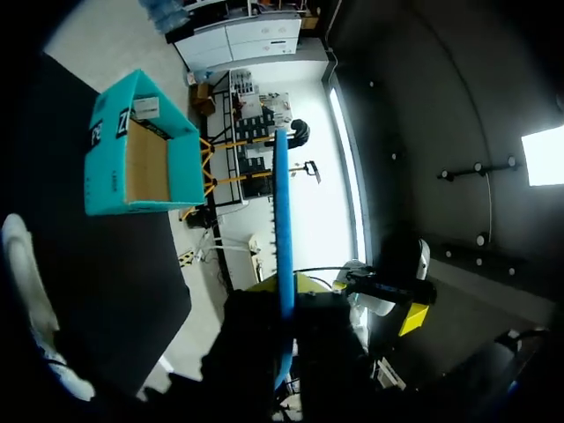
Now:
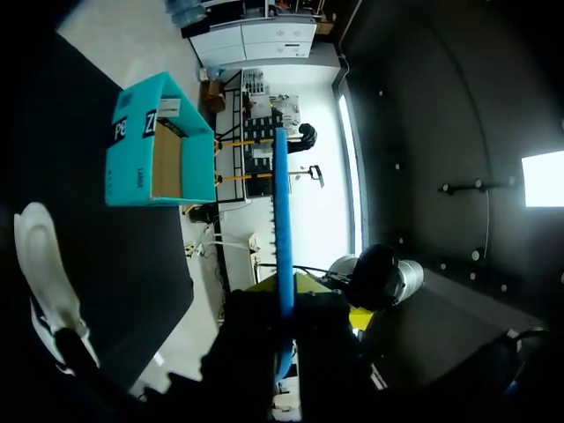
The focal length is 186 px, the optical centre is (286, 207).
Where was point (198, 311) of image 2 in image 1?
[203, 317]
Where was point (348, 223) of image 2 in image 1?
[348, 217]
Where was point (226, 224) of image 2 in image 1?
[225, 227]
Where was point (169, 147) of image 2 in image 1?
[153, 150]
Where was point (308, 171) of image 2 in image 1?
[304, 167]
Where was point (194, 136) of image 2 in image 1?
[179, 137]
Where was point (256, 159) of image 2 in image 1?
[250, 160]
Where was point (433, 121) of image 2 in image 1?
[426, 107]
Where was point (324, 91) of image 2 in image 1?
[314, 86]
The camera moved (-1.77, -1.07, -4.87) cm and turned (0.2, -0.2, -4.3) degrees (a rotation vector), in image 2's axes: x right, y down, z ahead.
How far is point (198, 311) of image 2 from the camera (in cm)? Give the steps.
Match in image 1: (203, 317)
Lens distortion: too large to triangulate
Depth by eye ≈ 192.8 cm
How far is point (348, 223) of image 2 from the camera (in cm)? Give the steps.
Match in image 1: (348, 217)
Lens distortion: small
Corrected for the turn = (348, 217) rotated by (-0.2, 0.2, 4.3) degrees = (348, 222)
Parallax in y = 222 - 223 = -1 px, too small to triangulate
Depth by eye ≈ 322.5 cm
